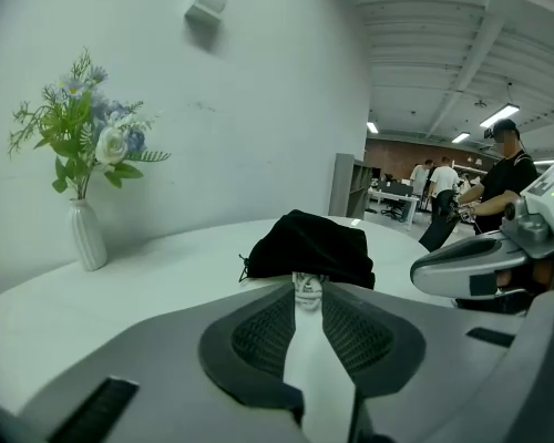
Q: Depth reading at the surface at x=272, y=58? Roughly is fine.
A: 17 in
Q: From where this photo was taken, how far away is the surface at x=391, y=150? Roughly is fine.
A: 148 in
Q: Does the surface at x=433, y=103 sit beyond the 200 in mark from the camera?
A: Nope
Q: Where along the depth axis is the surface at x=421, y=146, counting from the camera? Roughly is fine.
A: 131 in
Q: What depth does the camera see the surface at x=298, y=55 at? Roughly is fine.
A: 20 in
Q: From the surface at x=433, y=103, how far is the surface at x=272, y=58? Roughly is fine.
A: 160 in
